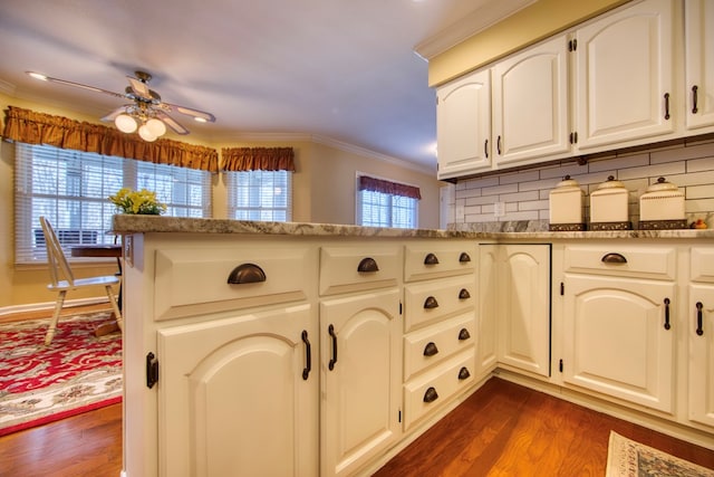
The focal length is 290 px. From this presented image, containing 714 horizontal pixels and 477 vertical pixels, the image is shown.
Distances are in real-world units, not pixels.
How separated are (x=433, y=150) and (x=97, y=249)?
4.73 meters

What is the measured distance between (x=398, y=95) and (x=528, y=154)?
1.90 m

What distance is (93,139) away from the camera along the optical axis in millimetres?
3477

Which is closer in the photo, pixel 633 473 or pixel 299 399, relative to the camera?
pixel 299 399

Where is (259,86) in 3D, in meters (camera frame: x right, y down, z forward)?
(-1.04, -1.62, 3.11)

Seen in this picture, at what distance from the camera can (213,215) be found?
4531 millimetres

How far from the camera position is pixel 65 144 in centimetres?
330

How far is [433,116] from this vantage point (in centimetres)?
378

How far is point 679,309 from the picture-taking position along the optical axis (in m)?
1.22

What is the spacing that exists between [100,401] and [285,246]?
1.58 m

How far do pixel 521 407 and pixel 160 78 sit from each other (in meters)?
4.03

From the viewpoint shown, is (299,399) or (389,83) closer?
(299,399)

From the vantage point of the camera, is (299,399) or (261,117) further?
(261,117)

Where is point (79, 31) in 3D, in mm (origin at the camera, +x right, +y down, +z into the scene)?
(-2174, -1618, 2285)

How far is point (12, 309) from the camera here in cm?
313

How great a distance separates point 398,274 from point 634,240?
1124mm

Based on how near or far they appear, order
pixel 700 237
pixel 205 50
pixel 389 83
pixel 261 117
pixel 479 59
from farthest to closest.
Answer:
pixel 261 117, pixel 389 83, pixel 205 50, pixel 479 59, pixel 700 237

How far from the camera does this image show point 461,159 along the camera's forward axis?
2119mm

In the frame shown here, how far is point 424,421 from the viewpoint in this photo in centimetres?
127

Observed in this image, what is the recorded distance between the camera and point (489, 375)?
70.2 inches

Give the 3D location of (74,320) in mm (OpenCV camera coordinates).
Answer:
(-2830, 815, 2916)

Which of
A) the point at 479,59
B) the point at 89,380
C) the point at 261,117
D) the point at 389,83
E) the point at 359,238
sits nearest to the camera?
the point at 359,238

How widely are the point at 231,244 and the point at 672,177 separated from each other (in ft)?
7.00
